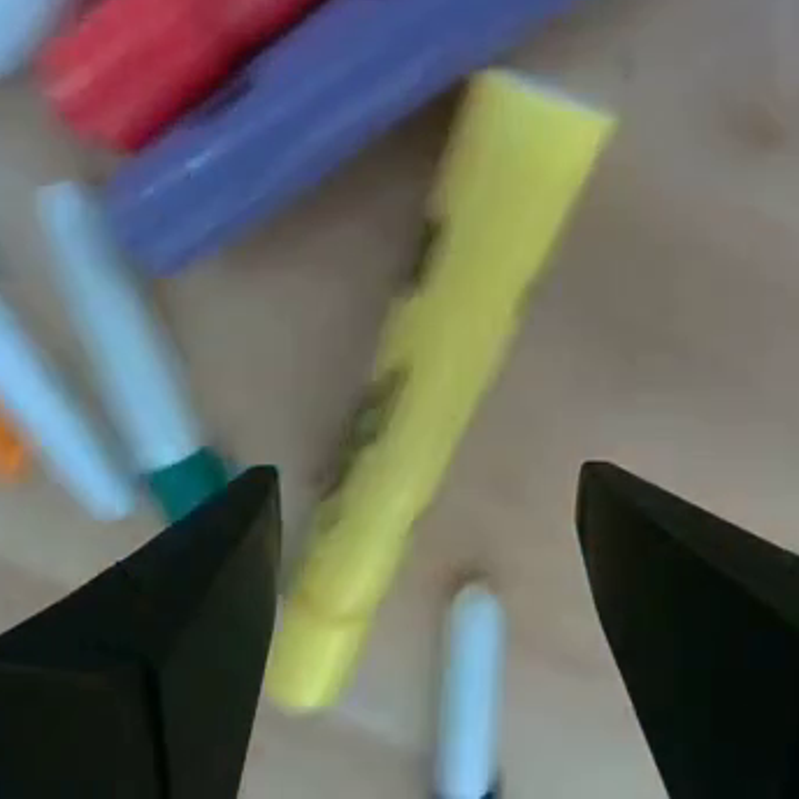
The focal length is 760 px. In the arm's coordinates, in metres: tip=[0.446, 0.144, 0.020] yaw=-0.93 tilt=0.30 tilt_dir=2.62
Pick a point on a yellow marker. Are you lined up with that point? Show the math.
Yellow marker: at (412, 382)
Spot straight below the gripper: (455, 471)
Error right in the image ≈ -0.006 m
Error up in the image ≈ 0.016 m
Image right, in the arm's axes = (cos(yaw), sin(yaw)) = (cos(-0.93), sin(-0.93)) = (0.598, -0.802)
Image up, in the arm's axes = (-sin(yaw), cos(yaw)) = (0.802, 0.598)
Move = error right × image right + error up × image up = -0.006 × (0.598, -0.802) + 0.016 × (0.802, 0.598) = (0.009, 0.014) m
Target = tip + move = (0.446, 0.144) + (0.009, 0.014) = (0.455, 0.158) m
Distance to move = √(0.009² + 0.014²) = 0.017 m
Lined up (within 0.02 m)? 0.017 < 0.02, so yes
